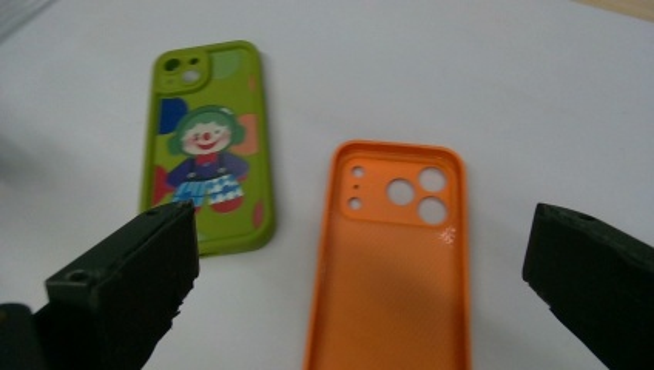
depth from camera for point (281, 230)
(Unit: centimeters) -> 18.8 centimeters
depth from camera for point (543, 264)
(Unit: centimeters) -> 8.0 centimeters
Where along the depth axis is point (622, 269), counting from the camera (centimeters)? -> 6.3 centimeters
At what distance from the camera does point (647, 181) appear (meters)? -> 0.182 meters
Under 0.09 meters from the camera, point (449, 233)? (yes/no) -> No
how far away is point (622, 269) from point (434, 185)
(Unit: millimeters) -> 130 millimeters
